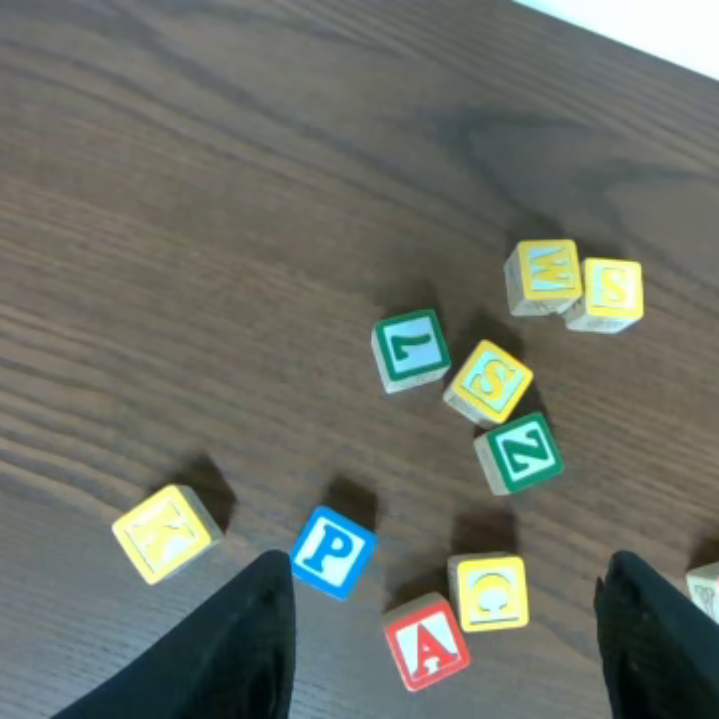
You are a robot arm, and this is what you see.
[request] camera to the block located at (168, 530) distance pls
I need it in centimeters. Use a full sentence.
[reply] The depth of the block located at (168, 530) is 27 cm.
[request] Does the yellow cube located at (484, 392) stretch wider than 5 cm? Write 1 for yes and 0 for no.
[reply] 0
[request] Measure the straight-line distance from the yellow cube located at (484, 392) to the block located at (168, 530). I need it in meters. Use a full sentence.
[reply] The distance of the yellow cube located at (484, 392) from the block located at (168, 530) is about 0.15 m.
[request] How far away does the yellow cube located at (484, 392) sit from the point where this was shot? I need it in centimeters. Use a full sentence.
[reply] The yellow cube located at (484, 392) lies at roughly 30 cm from the camera.
